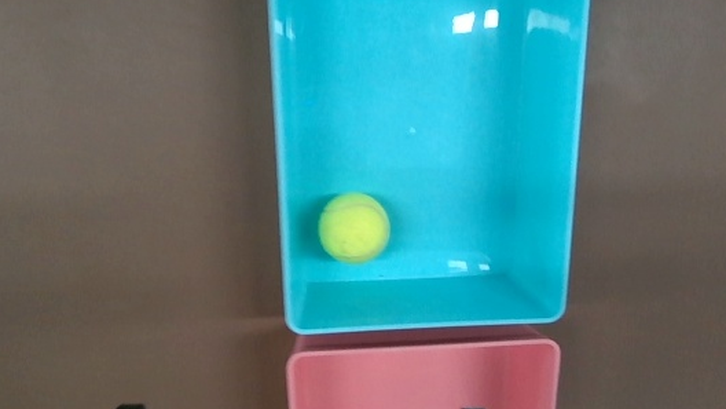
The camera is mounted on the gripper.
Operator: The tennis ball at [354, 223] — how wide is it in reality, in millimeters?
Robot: 63 mm.
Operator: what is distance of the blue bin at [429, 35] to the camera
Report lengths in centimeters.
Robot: 48.0 cm.
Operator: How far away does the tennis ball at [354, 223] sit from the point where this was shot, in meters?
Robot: 0.469 m.
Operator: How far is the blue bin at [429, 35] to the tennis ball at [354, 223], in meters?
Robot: 0.184 m.
